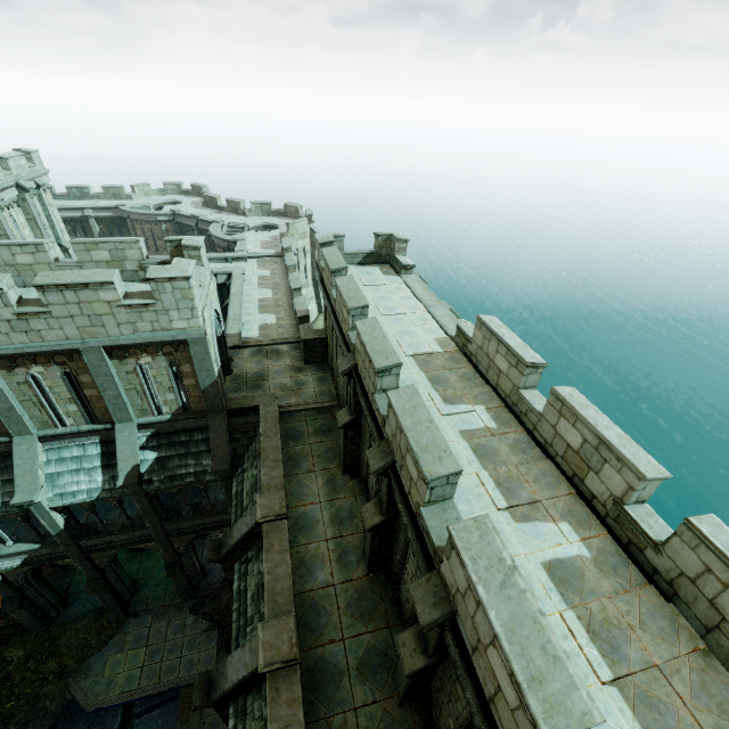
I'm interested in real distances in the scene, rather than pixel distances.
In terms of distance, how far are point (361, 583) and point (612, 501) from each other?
679cm

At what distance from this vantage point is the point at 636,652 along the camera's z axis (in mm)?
5105

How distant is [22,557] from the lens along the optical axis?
14.7 meters

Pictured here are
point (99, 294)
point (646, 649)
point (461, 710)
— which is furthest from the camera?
point (99, 294)

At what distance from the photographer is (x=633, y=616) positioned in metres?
5.47

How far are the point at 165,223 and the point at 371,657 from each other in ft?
145

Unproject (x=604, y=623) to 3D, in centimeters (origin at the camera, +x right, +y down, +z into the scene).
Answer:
(354, 382, 538)

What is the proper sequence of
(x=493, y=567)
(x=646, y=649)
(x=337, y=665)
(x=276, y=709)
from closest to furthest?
(x=493, y=567), (x=646, y=649), (x=276, y=709), (x=337, y=665)

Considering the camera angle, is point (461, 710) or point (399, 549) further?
point (399, 549)

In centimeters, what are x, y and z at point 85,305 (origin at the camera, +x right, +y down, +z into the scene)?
(-832, -175, 1089)

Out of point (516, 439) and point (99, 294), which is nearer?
point (516, 439)

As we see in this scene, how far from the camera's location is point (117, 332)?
38.0 ft

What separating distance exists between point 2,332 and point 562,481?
15.4 meters

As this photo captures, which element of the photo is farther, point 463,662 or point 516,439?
point 516,439

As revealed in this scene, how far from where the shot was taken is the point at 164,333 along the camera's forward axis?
1198cm

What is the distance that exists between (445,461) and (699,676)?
14.0 ft

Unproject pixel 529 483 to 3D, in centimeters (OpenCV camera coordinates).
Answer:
(332, 240, 735)

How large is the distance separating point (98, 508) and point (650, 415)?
60.6 meters

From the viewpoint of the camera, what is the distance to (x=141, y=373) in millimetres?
12875

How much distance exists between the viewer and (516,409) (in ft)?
29.4

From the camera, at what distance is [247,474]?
45.4 feet

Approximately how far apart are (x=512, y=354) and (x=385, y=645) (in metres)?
7.78

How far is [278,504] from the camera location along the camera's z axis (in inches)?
433
